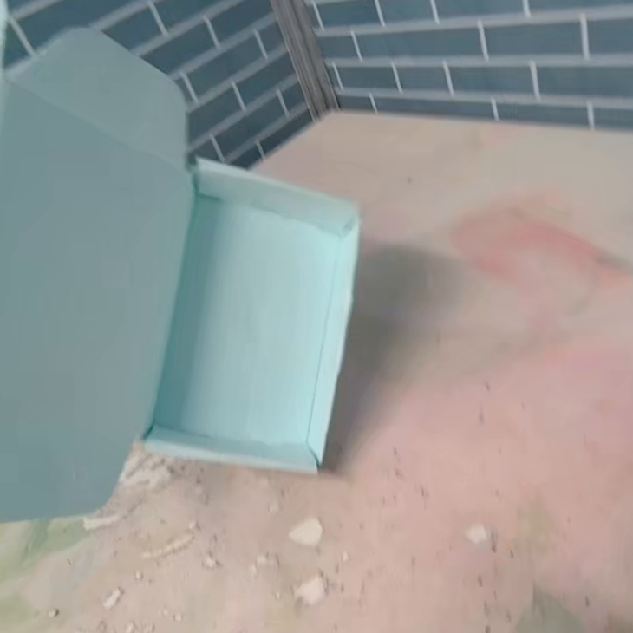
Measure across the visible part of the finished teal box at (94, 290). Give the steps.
Actual size ≈ 21.2 cm
Opposite edges: (46, 515), (143, 63)
Size in the image = √((143 - 46)² + (515 - 63)²) = 462 px
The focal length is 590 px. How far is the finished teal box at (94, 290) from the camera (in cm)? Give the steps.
Depth = focal length · actual size / size in the image = 590 · 21.2 / 462 = 27.1 cm
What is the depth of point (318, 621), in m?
0.31
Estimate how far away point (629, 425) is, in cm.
33.3
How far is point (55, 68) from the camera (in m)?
0.26
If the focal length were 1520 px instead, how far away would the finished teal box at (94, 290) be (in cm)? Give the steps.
Depth = focal length · actual size / size in the image = 1520 · 21.2 / 462 = 69.7 cm
